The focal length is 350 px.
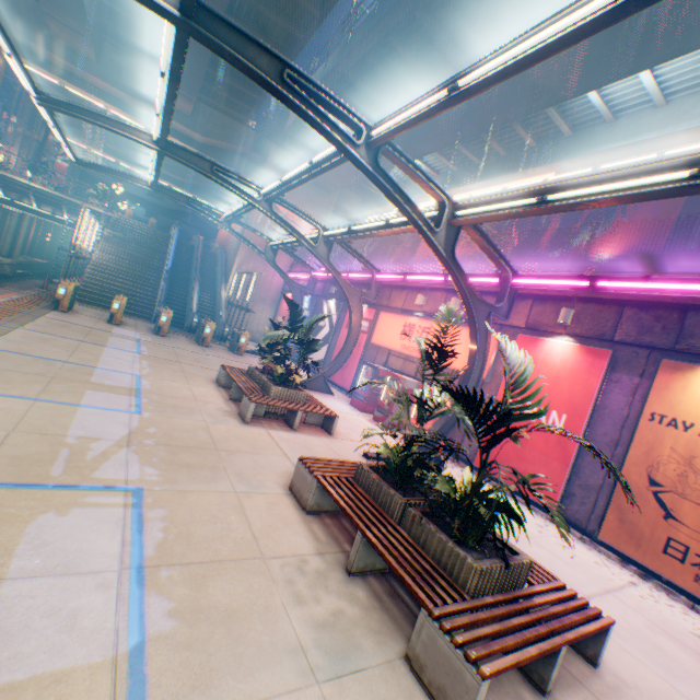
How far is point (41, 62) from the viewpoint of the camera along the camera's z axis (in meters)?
21.0

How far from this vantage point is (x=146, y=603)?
3.15m

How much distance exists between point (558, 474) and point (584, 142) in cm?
1523

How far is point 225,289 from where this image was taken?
1049 inches

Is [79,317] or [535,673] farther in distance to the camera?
[79,317]

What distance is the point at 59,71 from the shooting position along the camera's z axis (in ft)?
70.5

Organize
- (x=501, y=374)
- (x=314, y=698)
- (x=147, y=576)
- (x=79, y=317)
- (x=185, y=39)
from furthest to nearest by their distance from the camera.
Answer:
(x=79, y=317), (x=501, y=374), (x=185, y=39), (x=147, y=576), (x=314, y=698)

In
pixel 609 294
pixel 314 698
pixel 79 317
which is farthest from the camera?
pixel 79 317

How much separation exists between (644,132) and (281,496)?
61.4 feet

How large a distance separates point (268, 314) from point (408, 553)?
2672 cm

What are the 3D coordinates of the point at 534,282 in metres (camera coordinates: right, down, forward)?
(5.18, -1.89, 9.83)

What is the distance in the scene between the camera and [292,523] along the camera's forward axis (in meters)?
5.12

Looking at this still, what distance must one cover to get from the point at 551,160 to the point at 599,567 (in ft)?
57.2

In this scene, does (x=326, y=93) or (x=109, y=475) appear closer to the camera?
(x=109, y=475)

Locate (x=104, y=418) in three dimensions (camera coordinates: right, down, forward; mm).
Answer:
(-4555, 1268, 6492)

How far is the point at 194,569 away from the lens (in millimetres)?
3709

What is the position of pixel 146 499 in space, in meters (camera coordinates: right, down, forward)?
(-2.67, 1.96, 4.59)

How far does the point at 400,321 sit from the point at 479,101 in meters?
9.65

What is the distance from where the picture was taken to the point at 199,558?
388 centimetres

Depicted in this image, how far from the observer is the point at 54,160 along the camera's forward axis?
185 ft

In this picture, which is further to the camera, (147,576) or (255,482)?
(255,482)

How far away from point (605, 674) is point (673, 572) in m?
4.36

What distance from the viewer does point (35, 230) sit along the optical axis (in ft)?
139
